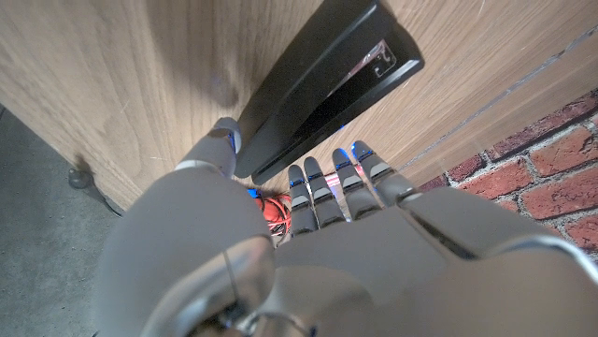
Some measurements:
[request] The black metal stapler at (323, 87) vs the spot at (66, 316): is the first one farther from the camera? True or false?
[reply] False
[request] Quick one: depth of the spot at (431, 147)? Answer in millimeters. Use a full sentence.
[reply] Looking through the camera, the spot at (431, 147) is about 368 millimetres away.
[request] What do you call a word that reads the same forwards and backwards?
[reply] It is called a palindrome.
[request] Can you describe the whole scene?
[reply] A grey robot hand with several fingers is seen from its wrist, close to a black stapler on a light wooden surface. Something red is partly visible behind the fingers. A red brick pattern is on the right, and a grey floor is on the left.
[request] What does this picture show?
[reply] A grey robotic hand is reaching toward a black stapler on a wooden surface.
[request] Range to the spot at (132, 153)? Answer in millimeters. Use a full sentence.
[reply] The spot at (132, 153) has a depth from the camera of 165 millimetres.
